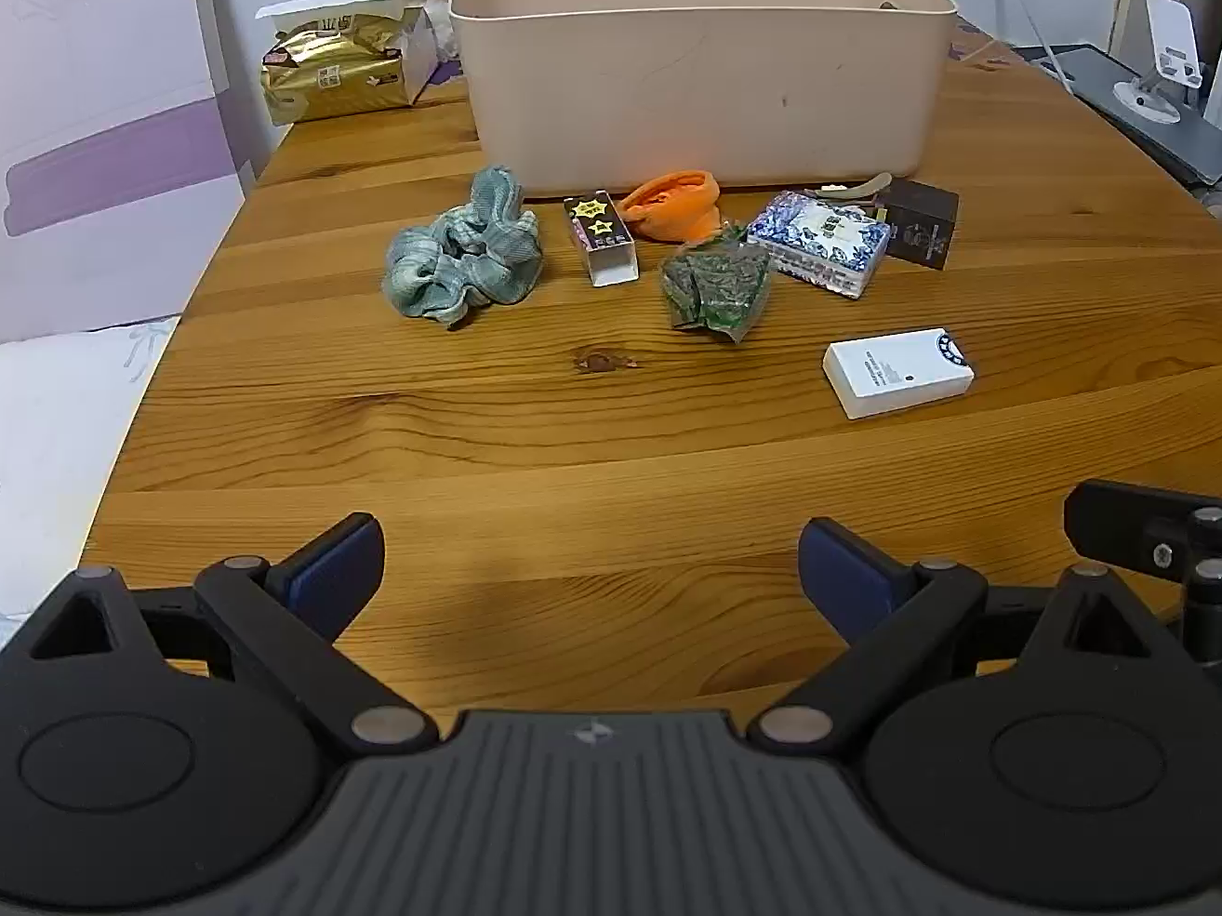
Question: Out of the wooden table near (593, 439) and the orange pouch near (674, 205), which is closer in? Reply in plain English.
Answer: The wooden table is the nearer one.

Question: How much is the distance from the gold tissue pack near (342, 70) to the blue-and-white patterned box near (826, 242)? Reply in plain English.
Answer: I'd say 0.408 m.

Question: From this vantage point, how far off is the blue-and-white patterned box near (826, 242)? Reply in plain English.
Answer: Roughly 0.319 m from the viewpoint.

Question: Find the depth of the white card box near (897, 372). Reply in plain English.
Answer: It's roughly 0.265 m from the lens.

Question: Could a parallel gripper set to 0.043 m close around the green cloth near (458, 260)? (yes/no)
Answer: no

